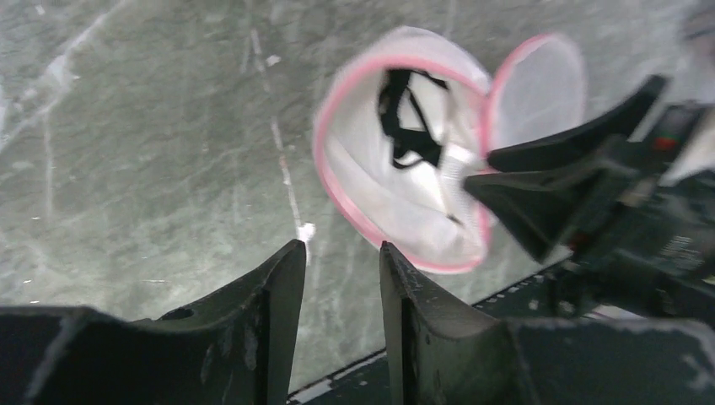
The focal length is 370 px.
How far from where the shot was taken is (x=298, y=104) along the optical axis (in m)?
0.26

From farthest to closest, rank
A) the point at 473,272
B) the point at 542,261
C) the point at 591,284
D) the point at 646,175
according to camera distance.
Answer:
the point at 591,284
the point at 473,272
the point at 542,261
the point at 646,175

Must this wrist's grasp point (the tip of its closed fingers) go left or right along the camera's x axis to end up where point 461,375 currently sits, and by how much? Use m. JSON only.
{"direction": "right", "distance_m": 0.020}

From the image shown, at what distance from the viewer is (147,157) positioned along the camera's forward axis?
226 millimetres

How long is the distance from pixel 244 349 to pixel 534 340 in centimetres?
5.5

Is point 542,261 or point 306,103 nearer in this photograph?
point 542,261

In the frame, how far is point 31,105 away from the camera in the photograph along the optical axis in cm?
19.8

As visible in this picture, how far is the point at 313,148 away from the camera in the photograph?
0.27 m

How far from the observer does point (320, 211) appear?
283 mm

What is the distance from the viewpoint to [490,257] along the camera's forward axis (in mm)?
373

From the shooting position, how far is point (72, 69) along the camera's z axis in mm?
203

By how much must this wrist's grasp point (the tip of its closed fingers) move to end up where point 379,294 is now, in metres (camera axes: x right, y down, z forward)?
(0.027, 0.062, 0.170)

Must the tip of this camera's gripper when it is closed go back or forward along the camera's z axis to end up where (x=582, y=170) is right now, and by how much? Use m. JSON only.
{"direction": "forward", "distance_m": 0.036}

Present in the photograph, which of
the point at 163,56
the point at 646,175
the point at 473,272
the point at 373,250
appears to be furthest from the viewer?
the point at 473,272

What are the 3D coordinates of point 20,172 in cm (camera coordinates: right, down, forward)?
(-18.7, -1.8, 20.0)

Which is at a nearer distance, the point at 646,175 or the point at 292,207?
the point at 646,175

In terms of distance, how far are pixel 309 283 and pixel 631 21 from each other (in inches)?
18.24

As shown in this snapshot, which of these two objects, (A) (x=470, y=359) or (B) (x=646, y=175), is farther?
(B) (x=646, y=175)

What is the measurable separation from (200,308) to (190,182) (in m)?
0.18

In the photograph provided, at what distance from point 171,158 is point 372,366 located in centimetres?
24.0

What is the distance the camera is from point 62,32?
7.81 inches

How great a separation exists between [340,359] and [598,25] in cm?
43.5

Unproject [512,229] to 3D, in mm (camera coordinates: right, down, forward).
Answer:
(109, 17, 254)

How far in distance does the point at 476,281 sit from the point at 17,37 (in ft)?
1.27

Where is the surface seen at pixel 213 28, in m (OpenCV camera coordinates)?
(-0.091, -0.112, 0.230)

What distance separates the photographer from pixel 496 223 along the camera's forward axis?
0.37 meters

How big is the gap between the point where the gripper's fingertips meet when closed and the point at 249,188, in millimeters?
131
